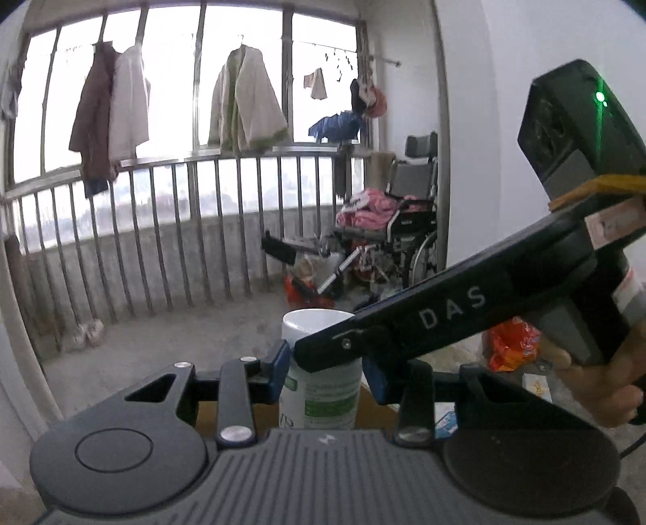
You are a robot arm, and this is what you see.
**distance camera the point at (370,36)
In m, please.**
2.10 metres from the camera.

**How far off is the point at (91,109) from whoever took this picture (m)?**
Close to 0.98 metres.

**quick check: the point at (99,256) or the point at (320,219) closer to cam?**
Should be the point at (99,256).

